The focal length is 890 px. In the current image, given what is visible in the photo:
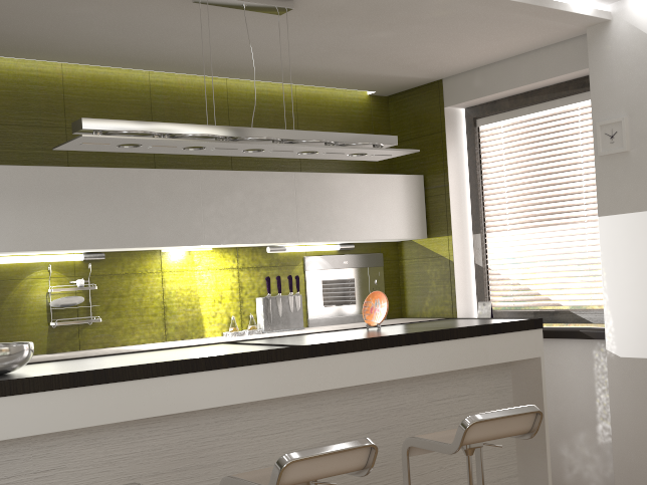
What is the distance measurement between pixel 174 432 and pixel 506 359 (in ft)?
5.60

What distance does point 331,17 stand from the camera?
172 inches

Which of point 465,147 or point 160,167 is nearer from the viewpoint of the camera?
point 160,167

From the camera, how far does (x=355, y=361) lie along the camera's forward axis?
378 cm

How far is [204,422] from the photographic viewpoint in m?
3.58

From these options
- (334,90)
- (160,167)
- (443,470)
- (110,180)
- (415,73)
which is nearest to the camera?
(443,470)

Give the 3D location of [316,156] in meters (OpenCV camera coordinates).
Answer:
(-0.03, -0.41, 4.26)

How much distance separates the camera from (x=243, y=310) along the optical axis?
5.57 m

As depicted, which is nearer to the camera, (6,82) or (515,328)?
(515,328)

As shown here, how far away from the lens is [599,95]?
4.79 m

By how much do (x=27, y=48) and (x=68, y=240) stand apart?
996mm

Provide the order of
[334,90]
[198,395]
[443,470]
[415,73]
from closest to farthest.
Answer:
[198,395], [443,470], [415,73], [334,90]

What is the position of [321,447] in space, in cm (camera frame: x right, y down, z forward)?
(0, 67, 288)

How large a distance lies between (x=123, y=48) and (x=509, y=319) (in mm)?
2458

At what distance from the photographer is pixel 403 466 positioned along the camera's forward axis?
363cm

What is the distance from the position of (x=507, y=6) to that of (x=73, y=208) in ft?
7.91

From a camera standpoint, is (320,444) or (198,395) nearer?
(198,395)

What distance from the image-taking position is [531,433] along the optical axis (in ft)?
11.6

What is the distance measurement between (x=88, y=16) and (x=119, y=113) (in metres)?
1.09

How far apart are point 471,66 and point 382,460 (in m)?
2.68

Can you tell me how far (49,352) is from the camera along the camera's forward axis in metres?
4.85

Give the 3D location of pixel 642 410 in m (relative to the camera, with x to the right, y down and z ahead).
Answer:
(1.67, 0.88, 4.61)

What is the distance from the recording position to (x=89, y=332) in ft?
16.4
